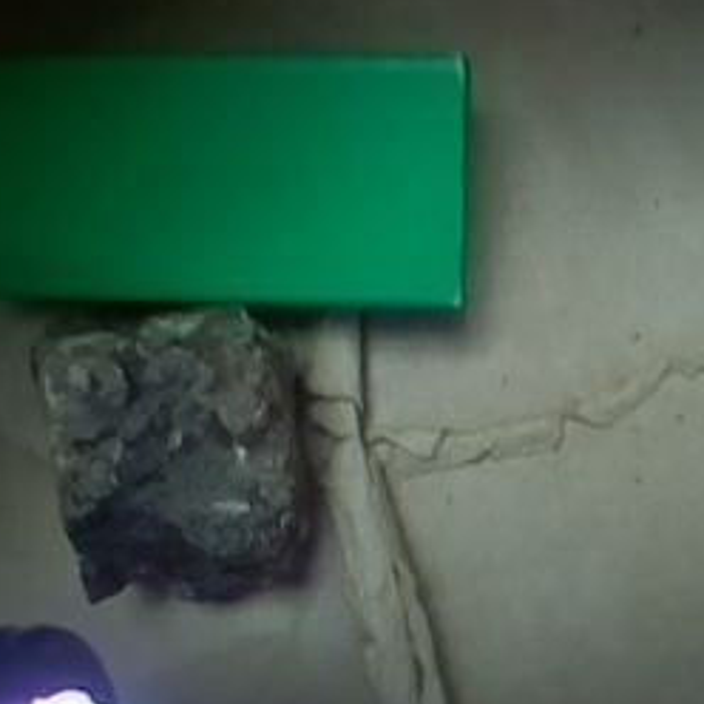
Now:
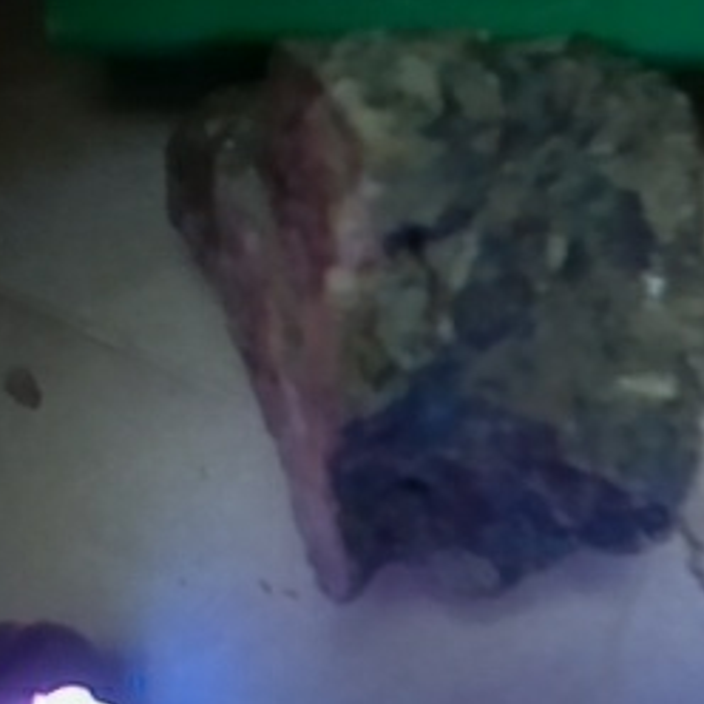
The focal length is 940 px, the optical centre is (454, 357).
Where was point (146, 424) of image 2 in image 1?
[45, 493]
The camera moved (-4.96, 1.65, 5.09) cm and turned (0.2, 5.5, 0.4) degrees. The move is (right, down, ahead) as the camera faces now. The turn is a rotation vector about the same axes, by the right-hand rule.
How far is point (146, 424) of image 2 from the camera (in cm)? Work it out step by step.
In image 1: (45, 493)
Lens distortion: small
Corrected for the turn = (45, 493) rotated by (-0.2, -5.5, -0.4) degrees = (-67, 506)
Shift in x = -67 - 146 = -213 px
Pixels from centre = -67 - 454 = -521 px
Depth = (focal length * move right - pixels from centre * move ahead) / shift = (940 * (-4.96) - (-521) * 5.09) / (-213) = (-4662.4 - (-2651.89)) / (-213) = -2010.51 / (-213) = 9.4 cm
